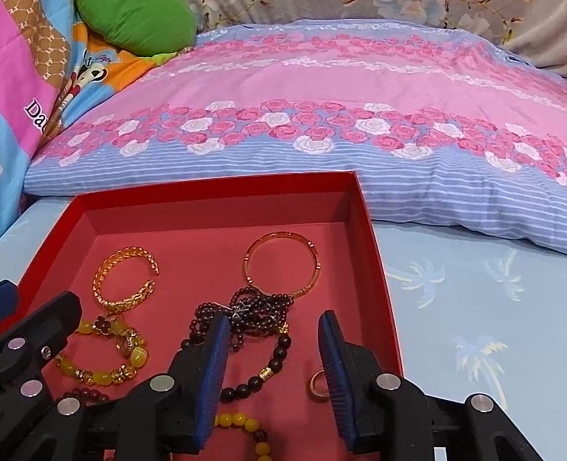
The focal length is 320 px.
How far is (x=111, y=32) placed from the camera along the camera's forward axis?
0.549m

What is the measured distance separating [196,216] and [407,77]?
1.354ft

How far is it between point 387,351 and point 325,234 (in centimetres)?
12.5

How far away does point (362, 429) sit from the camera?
2.44 inches

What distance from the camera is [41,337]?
0.088 metres

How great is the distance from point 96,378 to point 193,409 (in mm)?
143

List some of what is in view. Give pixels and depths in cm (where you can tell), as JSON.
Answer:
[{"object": "red tray", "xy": [367, 227], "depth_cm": 18.7}, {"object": "gold ring", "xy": [318, 385]}]

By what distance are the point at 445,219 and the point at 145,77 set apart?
610mm

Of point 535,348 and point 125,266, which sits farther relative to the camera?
point 125,266

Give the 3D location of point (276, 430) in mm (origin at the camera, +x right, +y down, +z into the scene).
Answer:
(-3, 104, 143)

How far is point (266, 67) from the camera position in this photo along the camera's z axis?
49.7 centimetres

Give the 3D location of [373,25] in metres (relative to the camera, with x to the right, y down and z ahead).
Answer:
(0.260, -0.584, 0.747)

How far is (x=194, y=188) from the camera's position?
0.237 metres

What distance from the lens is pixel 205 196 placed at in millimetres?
242

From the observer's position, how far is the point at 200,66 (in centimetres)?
56.2

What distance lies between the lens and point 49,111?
1.223ft

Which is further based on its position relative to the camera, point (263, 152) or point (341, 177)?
point (263, 152)

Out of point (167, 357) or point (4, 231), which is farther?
point (4, 231)
